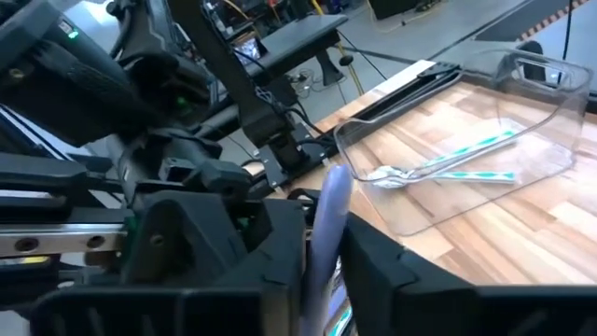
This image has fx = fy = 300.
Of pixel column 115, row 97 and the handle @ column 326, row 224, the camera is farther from pixel column 115, row 97.
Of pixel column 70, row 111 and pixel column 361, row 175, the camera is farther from pixel column 361, row 175.
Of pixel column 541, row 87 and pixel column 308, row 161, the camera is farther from pixel column 308, row 161.
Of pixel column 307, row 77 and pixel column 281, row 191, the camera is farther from pixel column 307, row 77.
